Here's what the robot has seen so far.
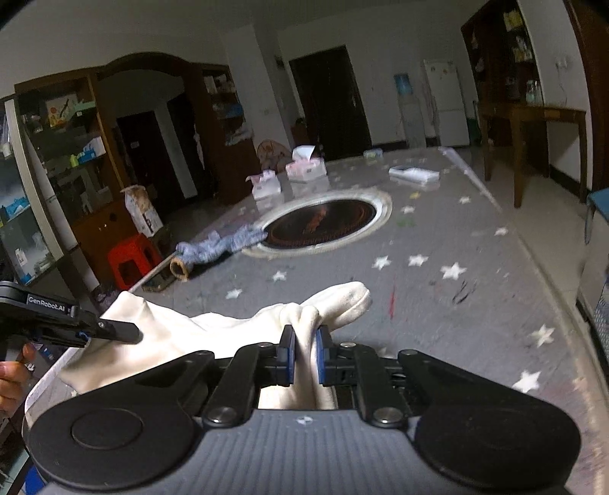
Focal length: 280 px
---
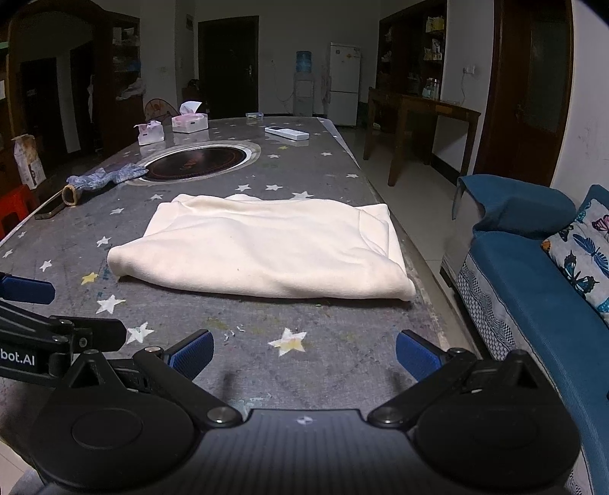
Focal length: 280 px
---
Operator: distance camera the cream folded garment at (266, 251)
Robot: 0.8 feet
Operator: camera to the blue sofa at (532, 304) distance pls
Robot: 2.2 feet
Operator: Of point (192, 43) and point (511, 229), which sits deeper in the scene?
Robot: Point (192, 43)
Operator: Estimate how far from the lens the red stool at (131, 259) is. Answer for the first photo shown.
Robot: 5.9 feet
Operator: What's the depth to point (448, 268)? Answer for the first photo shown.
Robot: 1.0 feet
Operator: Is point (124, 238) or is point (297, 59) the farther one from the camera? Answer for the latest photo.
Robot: Point (297, 59)
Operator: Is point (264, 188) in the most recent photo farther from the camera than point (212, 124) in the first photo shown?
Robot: No
